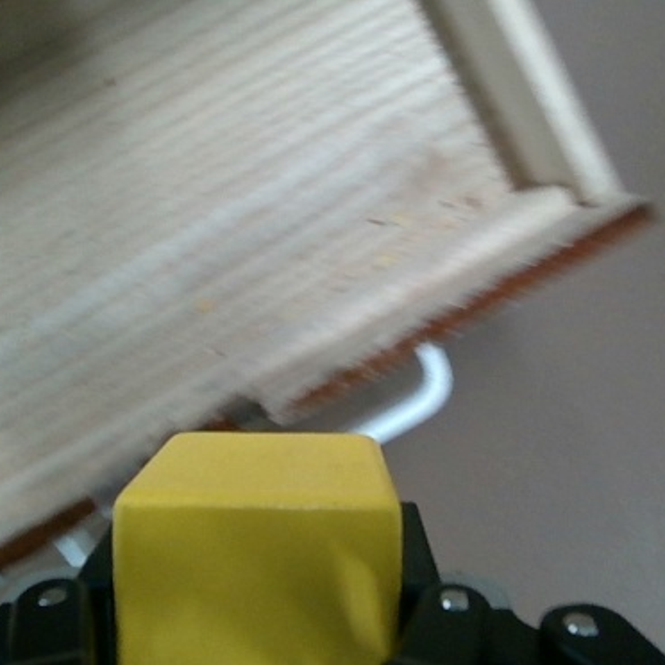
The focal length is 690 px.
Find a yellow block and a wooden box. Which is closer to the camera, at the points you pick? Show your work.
Yellow block: pixel (258, 538), depth ≈ 11.7 cm
Wooden box: pixel (270, 133), depth ≈ 27.8 cm
Compare the depths: 11.7 < 27.8
Closer: yellow block
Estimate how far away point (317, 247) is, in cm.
28.4
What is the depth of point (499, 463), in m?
0.417
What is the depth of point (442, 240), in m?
0.276
